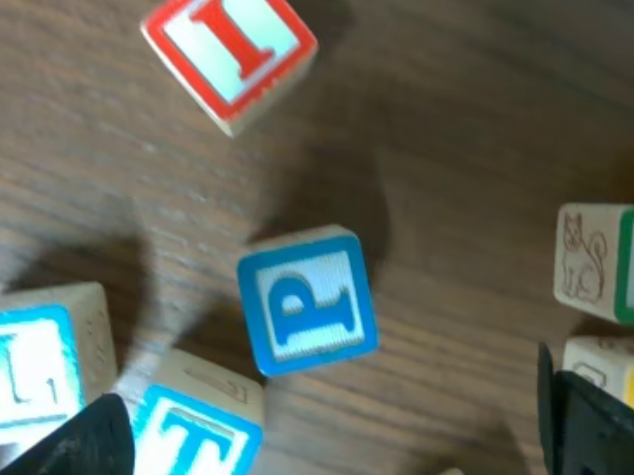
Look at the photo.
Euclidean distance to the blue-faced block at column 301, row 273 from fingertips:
0.045 m
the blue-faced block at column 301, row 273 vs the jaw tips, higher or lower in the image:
higher
